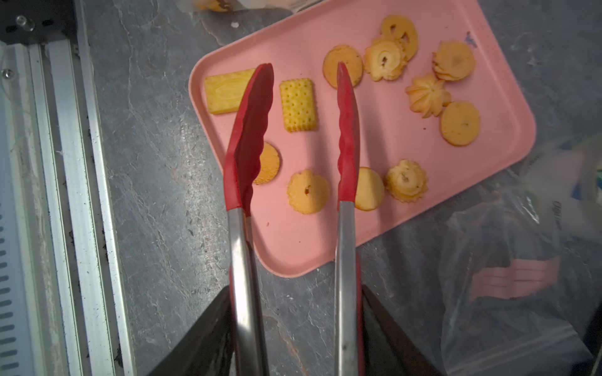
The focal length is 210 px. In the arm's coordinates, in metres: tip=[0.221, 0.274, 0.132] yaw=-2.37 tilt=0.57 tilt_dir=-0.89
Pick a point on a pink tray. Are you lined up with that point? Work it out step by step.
Pink tray: at (293, 247)
Where the gripper would land: (290, 249)
Offset right in the image ≈ 0.004 m
Offset up in the image ≈ 0.002 m
Image right, in the arm's axes = (cos(yaw), sin(yaw)) = (cos(-2.37), sin(-2.37)) = (-0.717, -0.697)
Image up, in the arm's axes = (-sin(yaw), cos(yaw)) = (0.697, -0.717)
Move = offset right × image right + offset up × image up = 0.004 × (-0.717, -0.697) + 0.002 × (0.697, -0.717) = (-0.001, -0.004) m
Goal = tip + move = (0.221, 0.274) + (-0.001, -0.004) = (0.220, 0.270) m
Length of the move = √((-0.001)² + (-0.004)²) = 0.004 m
Lined up (within 0.02 m)? 0.004 < 0.02, so yes
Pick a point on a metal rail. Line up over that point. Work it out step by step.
Metal rail: at (61, 195)
Where the gripper would land: (290, 249)
Offset right in the image ≈ -0.230 m
Offset up in the image ≈ 0.046 m
Image right, in the arm's axes = (cos(yaw), sin(yaw)) = (cos(-2.37), sin(-2.37)) = (-0.717, -0.697)
Image up, in the arm's axes = (-sin(yaw), cos(yaw)) = (0.697, -0.717)
Move = offset right × image right + offset up × image up = -0.230 × (-0.717, -0.697) + 0.046 × (0.697, -0.717) = (0.197, 0.127) m
Goal = tip + move = (0.221, 0.274) + (0.197, 0.127) = (0.418, 0.401) m
Length of the move = √(0.197² + 0.127²) = 0.234 m
Already lined up (within 0.02 m)? 0.234 ≥ 0.02, so no
